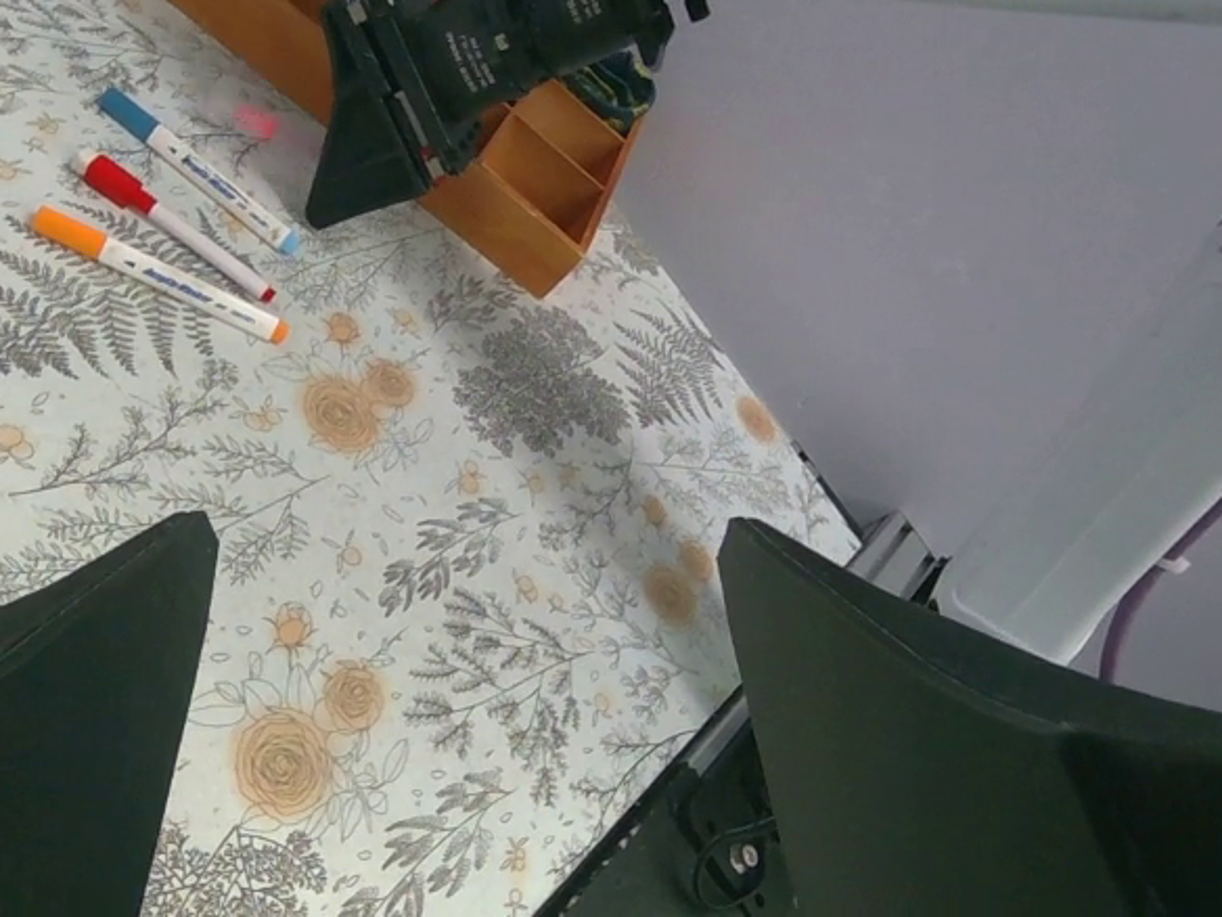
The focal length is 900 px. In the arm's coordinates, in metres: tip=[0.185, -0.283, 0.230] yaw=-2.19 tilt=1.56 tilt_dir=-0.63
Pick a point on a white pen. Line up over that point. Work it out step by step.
White pen: at (120, 109)
Spot straight below the gripper: (92, 839)
Offset right in the image ≈ -0.082 m, after correcting for the viewing angle (in raw pixels, the point is right of the landing spot)
Offset up in the image ≈ 0.337 m
Image right, in the arm's axes = (cos(yaw), sin(yaw)) = (cos(-2.19), sin(-2.19)) = (-0.580, -0.814)
Image up, in the arm's axes = (-sin(yaw), cos(yaw)) = (0.814, -0.580)
Move = offset right × image right + offset up × image up = -0.082 × (-0.580, -0.814) + 0.337 × (0.814, -0.580) = (0.322, -0.129) m
New position = tip + move = (0.185, -0.283) + (0.322, -0.129) = (0.507, -0.412) m
Distance to move = √(0.322² + (-0.129)²) = 0.347 m
Lined up to begin with (within 0.02 m)? 0.347 ≥ 0.02, so no
